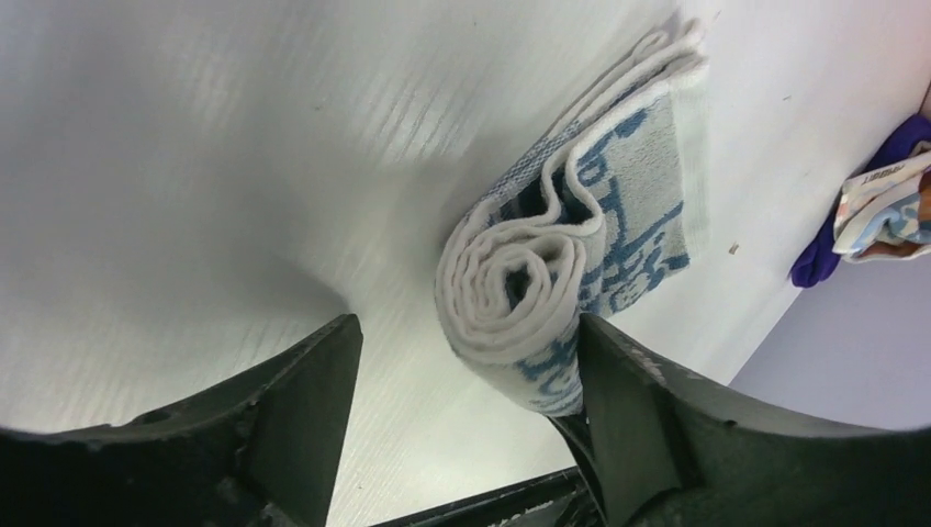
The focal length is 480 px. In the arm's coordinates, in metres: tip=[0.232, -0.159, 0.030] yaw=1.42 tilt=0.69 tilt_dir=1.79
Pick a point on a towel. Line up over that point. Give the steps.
Towel: at (586, 227)
Going straight down, the gripper lands at: (423, 284)
Gap right in the picture: about 0.043 m
Gap up in the picture: about 0.022 m
Picture right, in the arm's axes = (cos(yaw), sin(yaw)) = (cos(1.42), sin(1.42)) = (0.150, 0.989)
Picture up, in the arm's axes = (-sin(yaw), cos(yaw)) = (-0.989, 0.150)
Move = gap right * picture right + gap up * picture up = 0.043 * (0.150, 0.989) + 0.022 * (-0.989, 0.150) = (-0.015, 0.046) m
Goal = tip + move = (0.232, -0.159) + (-0.015, 0.046) = (0.217, -0.113) m
Distance to move = sqrt((-0.015)^2 + 0.046^2) = 0.048 m
Already lined up (within 0.02 m)? 0.048 >= 0.02, so no
